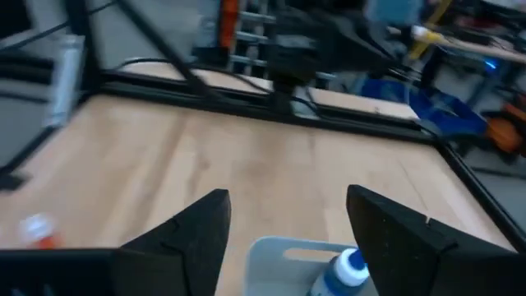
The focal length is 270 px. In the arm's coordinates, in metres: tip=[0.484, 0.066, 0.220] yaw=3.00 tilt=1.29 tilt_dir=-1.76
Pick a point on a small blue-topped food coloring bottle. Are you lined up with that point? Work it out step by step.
Small blue-topped food coloring bottle: pixel (346, 270)
Going straight down, the gripper lands: below the picture
Offset right in the picture ≈ 0.082 m
Offset up in the picture ≈ 0.044 m
Picture right, in the arm's axes = (cos(yaw), sin(yaw)) = (cos(3.00), sin(3.00)) = (-0.990, 0.141)
Picture up, in the arm's axes = (-sin(yaw), cos(yaw)) = (-0.141, -0.990)
Move = offset right * picture right + offset up * picture up = 0.082 * (-0.990, 0.141) + 0.044 * (-0.141, -0.990) = (-0.087, -0.032) m
Goal = tip + move = (0.484, 0.066) + (-0.087, -0.032) = (0.397, 0.034) m
Distance to move = sqrt((-0.087)^2 + (-0.032)^2) = 0.093 m
Lined up (within 0.02 m)? 0.093 >= 0.02, so no
